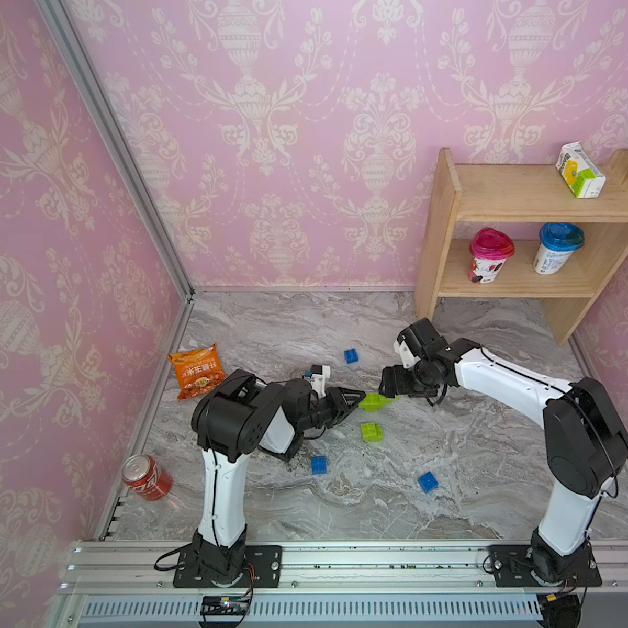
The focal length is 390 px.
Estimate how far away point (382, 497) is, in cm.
83.7
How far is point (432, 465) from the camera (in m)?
0.882
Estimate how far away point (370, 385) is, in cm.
101.2
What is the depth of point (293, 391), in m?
0.808
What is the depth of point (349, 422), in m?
0.947
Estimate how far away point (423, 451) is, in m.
0.902
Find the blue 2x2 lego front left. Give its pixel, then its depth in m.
(320, 466), 0.862 m
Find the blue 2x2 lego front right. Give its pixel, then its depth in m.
(427, 482), 0.838 m
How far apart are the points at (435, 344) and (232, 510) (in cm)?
45.4
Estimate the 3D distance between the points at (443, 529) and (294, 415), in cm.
38.5
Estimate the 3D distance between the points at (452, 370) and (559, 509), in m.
0.258
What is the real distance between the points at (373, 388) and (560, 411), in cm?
56.2
